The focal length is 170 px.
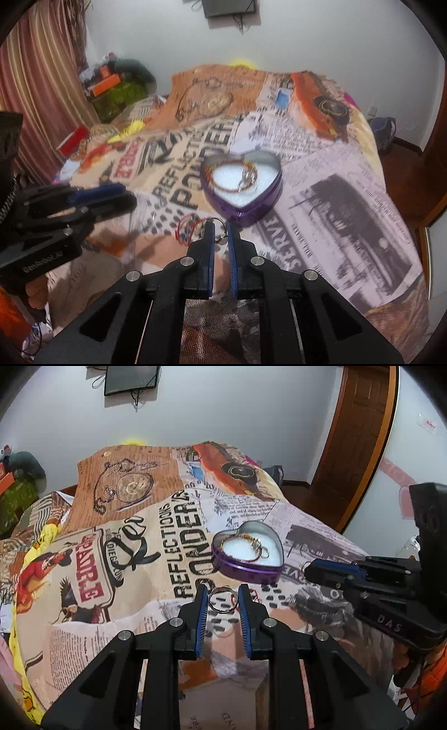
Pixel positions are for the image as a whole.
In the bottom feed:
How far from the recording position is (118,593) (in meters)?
0.192

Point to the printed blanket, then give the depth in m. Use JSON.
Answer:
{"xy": [134, 562], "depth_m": 0.217}

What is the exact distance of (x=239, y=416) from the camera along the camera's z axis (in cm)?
118.3

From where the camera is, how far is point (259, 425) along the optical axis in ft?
4.262

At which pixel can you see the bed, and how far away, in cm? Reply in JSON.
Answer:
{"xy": [321, 533], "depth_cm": 29.9}

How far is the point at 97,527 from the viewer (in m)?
0.365

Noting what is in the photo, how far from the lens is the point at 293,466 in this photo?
70.82 inches

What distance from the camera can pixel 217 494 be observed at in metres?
0.463

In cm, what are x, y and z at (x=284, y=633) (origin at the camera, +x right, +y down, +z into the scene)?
(2.9, 4.1, 7.0)

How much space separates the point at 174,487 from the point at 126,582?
34.5 cm

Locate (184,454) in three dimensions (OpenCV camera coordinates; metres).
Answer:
(-0.181, -0.426, 0.698)

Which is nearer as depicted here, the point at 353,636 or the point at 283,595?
the point at 353,636

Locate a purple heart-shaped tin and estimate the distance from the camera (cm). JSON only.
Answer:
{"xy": [247, 552], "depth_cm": 23.1}

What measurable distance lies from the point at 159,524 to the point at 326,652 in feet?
0.899

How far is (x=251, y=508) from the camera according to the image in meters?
0.340

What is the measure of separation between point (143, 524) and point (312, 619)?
0.323 meters

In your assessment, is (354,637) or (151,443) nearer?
(354,637)

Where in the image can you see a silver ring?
(222,600)

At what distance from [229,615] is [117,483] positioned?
52.6 centimetres

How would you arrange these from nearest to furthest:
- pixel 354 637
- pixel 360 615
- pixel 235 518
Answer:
pixel 360 615 → pixel 354 637 → pixel 235 518

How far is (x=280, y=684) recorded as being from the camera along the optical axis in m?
0.042
